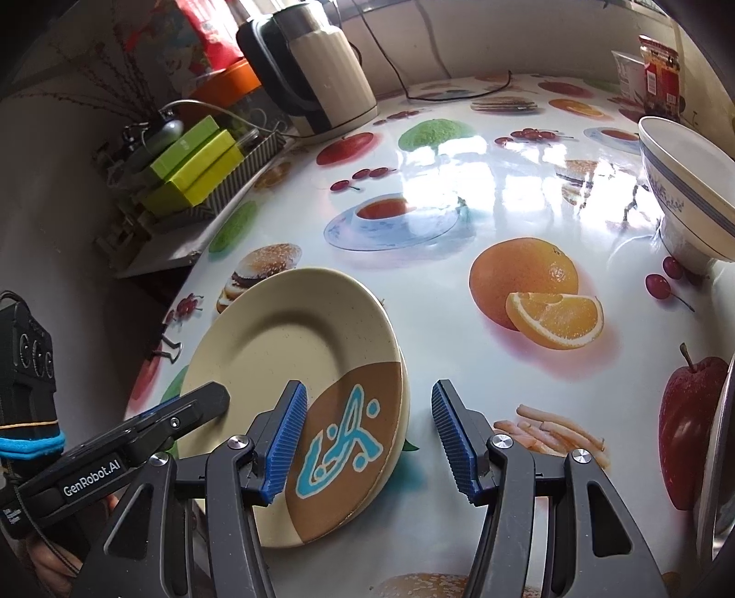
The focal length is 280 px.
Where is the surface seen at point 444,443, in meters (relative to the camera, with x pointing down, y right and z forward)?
(0.049, 0.029, 0.095)

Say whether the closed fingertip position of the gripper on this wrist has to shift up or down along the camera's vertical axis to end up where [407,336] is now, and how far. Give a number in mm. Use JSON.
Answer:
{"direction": "up", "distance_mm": 24}

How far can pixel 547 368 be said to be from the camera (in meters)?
0.111

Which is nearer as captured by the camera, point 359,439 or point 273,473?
point 273,473

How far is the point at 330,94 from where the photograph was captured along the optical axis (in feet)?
1.042

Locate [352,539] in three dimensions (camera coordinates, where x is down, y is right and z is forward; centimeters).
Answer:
(10.6, -0.7, 10.1)

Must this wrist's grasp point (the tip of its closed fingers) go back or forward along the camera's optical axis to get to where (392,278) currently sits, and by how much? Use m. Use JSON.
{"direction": "forward", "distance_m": 0.046}

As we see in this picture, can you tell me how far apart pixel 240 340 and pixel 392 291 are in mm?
99

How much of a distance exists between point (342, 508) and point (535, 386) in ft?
0.317

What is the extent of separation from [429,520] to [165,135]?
0.621 m

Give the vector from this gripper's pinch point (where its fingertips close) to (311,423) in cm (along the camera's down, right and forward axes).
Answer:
(1.4, -2.6, -1.0)

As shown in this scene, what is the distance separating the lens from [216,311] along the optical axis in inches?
9.51

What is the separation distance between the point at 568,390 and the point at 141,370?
0.400m

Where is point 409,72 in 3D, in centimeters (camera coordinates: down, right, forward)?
(-50.9, 9.0, 43.6)

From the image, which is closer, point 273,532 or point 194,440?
point 273,532

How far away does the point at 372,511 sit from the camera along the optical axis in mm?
107

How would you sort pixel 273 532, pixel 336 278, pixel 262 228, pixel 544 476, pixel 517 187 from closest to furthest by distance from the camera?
pixel 544 476 < pixel 273 532 < pixel 336 278 < pixel 517 187 < pixel 262 228

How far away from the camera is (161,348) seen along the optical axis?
25.7 cm

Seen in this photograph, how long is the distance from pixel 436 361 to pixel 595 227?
0.458 feet

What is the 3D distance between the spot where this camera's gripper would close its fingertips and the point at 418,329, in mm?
43

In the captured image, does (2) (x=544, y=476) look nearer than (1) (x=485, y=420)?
Yes

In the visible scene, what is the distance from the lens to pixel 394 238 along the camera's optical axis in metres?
0.195

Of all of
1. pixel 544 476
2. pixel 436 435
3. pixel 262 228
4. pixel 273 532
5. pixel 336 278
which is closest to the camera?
pixel 544 476

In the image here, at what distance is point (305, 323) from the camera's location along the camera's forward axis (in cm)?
14.8

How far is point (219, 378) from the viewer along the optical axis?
0.512 feet

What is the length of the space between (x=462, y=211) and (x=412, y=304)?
3.28 inches

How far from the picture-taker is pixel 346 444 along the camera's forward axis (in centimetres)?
10.2
